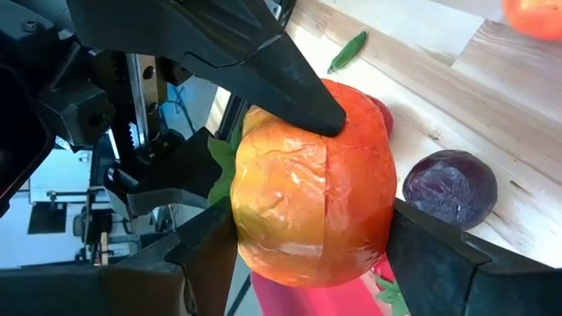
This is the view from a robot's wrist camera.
Q: If something is placed just left of the red-orange tomato at (533, 16) in the picture, is it on the side of the red-orange tomato at (533, 16) that faces the long green pod at (354, 46)?
A: yes
Q: Which half of the frame is the better place to drop a tool that must not touch the red-orange tomato at (533, 16), left or right?
A: left
